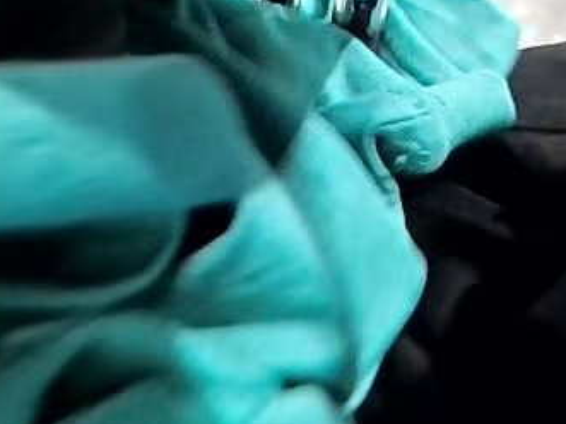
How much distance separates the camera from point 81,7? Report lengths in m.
about 0.059 m

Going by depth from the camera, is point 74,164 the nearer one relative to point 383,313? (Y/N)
Y

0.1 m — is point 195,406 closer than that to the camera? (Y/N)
Y

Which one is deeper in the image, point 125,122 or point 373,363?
point 373,363

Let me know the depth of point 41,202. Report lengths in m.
about 0.055 m

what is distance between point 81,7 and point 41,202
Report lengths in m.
about 0.023 m

